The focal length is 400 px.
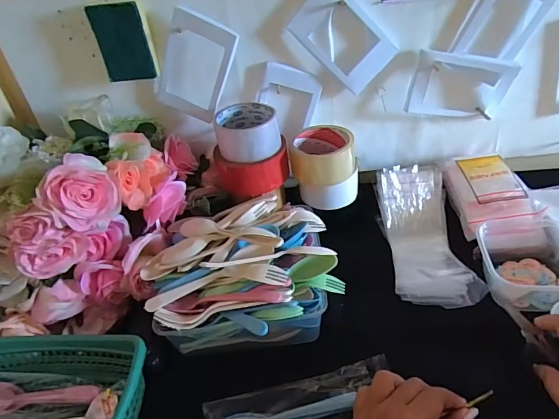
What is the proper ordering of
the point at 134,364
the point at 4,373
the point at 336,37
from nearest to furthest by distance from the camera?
the point at 134,364
the point at 4,373
the point at 336,37

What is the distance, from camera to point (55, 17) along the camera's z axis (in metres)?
0.55

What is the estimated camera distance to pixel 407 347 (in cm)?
51.4

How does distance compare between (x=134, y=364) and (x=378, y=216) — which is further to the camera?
(x=378, y=216)

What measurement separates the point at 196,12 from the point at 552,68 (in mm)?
522

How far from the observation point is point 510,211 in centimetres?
54.5

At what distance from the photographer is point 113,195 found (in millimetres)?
474

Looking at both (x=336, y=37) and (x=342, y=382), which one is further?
(x=336, y=37)

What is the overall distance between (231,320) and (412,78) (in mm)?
425

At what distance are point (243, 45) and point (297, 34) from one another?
0.264 feet

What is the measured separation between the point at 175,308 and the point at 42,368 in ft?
0.60

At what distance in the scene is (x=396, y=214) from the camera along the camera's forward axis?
1.955ft

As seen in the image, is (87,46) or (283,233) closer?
(283,233)

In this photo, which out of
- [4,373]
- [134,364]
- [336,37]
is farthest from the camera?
[336,37]

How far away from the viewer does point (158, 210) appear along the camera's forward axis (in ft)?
1.76

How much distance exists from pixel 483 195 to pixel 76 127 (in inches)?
22.78

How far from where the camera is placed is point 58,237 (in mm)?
463

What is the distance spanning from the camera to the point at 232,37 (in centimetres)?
54.2

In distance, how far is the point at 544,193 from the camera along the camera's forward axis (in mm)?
588

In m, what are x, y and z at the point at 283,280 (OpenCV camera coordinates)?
(0.005, 0.078, 0.446)

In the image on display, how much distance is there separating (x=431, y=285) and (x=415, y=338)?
2.81 inches

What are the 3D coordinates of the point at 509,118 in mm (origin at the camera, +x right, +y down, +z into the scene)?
(365, -144, 626)

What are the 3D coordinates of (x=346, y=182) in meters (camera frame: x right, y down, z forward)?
(0.101, -0.041, 0.602)
